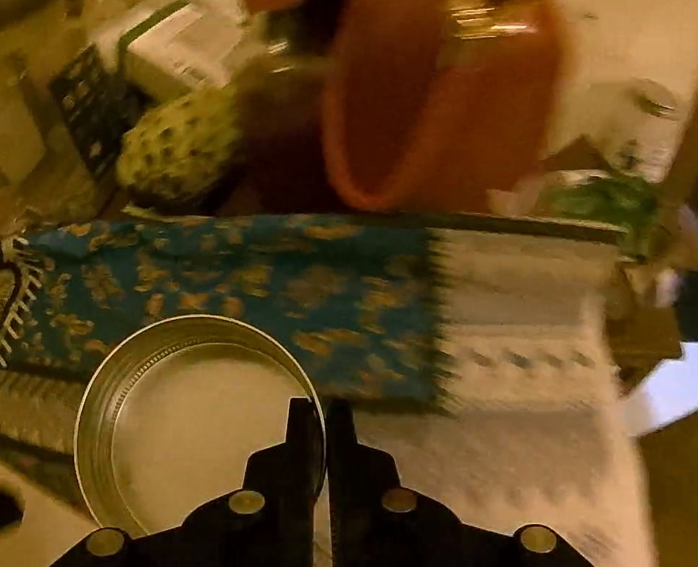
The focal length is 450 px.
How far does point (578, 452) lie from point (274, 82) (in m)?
0.272

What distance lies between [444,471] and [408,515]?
12.4 cm

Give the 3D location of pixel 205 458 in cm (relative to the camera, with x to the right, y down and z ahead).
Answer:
(-4.5, 5.5, 12.8)

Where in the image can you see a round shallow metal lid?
(186,404)

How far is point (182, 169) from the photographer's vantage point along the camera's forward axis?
272mm

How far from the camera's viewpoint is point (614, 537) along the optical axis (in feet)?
0.519

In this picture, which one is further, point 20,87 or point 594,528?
point 20,87

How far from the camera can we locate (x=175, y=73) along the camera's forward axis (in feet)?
0.998

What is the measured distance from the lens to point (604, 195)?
18.05 inches

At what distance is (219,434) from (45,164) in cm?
29.0

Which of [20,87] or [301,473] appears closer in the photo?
[301,473]

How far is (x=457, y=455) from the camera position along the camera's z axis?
189mm

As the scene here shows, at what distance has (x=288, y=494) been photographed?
83mm

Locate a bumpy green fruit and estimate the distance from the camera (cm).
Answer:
(178, 143), 27.0 cm

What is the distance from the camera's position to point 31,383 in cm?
21.1

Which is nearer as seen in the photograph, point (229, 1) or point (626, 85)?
point (229, 1)

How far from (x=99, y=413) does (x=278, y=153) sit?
198 mm

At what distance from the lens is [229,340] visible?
0.139 metres

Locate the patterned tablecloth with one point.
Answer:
[216,274]

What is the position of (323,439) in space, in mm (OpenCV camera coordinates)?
(-6, 41, 111)

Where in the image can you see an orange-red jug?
[439,64]
